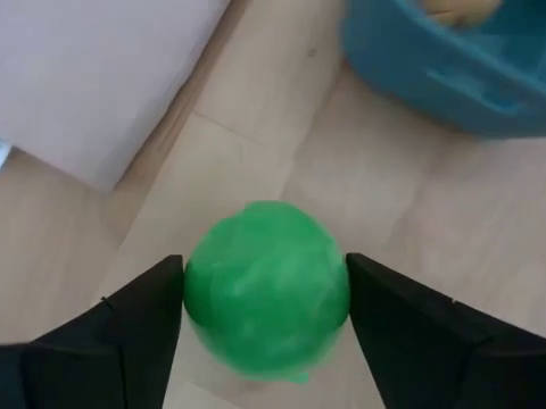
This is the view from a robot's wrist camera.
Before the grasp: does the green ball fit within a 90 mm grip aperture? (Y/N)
Y
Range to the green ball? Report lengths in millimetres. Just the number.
78
